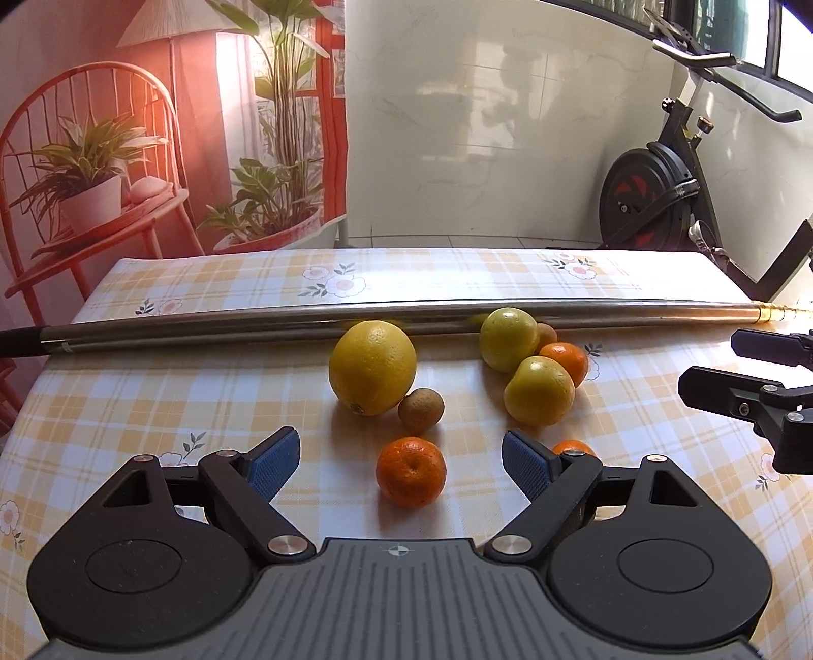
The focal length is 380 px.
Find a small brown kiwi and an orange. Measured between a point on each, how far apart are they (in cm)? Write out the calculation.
Small brown kiwi: pixel (421, 408), depth ≈ 23.2 cm
Orange: pixel (410, 468), depth ≈ 19.1 cm
Offset across the image ≈ 2.6 cm
Depth offset = 23.2 - 19.1 = 4.1 cm
Straight-line distance = sqrt(offset across the image^2 + depth offset^2) = sqrt(2.6^2 + 4.1^2) = 4.9 cm
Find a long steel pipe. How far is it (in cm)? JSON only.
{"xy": [427, 317], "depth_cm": 29.8}
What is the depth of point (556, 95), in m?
1.084
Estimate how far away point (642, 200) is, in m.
1.020
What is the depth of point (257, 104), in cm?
71.6
